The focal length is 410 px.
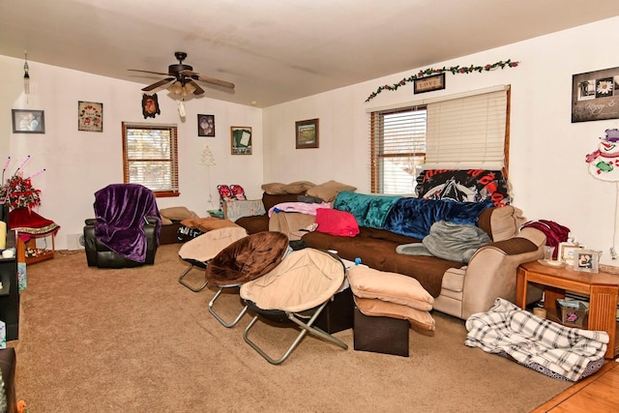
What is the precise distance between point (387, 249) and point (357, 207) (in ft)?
3.80

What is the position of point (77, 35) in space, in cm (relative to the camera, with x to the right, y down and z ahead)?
(-249, -184, 443)

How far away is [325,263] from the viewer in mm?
3012

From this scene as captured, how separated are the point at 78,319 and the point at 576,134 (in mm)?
4415

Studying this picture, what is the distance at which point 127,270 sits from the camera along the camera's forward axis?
16.4ft

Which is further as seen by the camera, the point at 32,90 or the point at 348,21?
the point at 32,90

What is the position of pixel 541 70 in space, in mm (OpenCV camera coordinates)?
(2039, -1200, 3625)

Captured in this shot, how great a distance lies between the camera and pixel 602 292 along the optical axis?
8.59 ft

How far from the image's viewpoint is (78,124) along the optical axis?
613 centimetres

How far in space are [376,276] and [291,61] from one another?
300cm

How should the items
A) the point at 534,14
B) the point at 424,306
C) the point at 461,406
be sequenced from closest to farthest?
the point at 461,406, the point at 424,306, the point at 534,14

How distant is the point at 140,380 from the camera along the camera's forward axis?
8.05 feet

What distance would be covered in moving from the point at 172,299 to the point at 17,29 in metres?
3.34

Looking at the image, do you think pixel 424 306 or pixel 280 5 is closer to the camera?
pixel 424 306

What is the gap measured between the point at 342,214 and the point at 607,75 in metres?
2.71

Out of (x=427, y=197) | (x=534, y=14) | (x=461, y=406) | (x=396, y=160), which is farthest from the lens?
(x=396, y=160)

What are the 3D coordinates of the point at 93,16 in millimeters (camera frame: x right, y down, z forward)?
(-2012, -1765, 3834)

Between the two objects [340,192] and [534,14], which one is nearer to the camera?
[534,14]

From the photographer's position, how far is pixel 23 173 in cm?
575

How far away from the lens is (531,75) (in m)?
3.70

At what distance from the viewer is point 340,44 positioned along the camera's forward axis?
406 centimetres

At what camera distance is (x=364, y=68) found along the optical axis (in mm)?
4820

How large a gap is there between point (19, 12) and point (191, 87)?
166 cm
